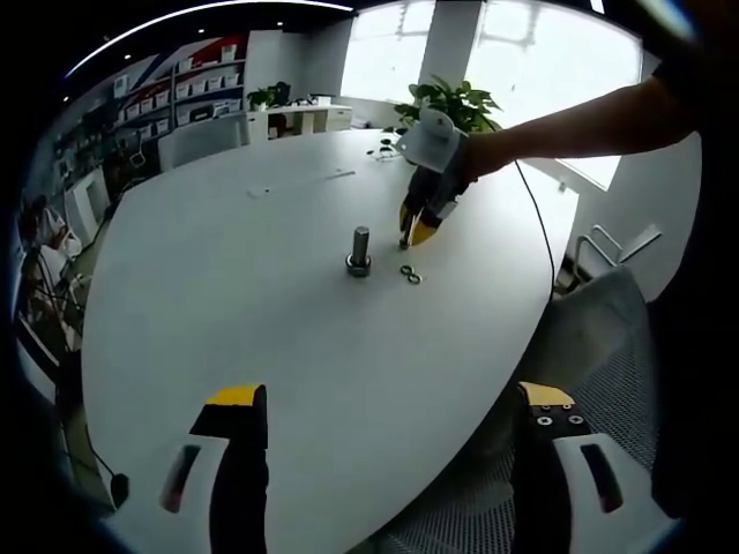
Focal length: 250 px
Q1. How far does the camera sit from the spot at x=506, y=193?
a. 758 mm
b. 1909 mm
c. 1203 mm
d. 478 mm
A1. a. 758 mm

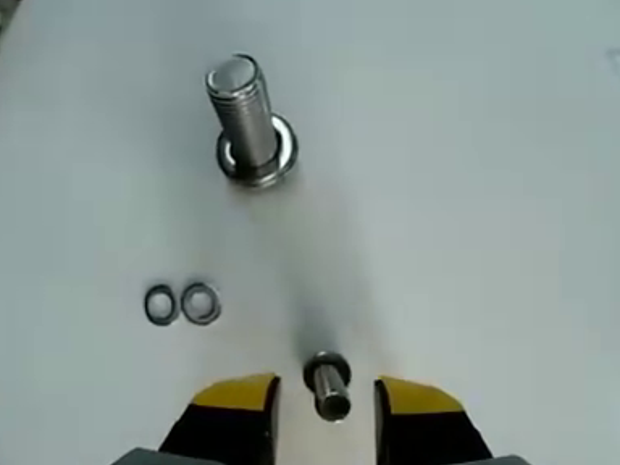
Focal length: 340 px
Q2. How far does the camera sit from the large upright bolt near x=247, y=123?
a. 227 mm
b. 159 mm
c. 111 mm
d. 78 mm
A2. c. 111 mm

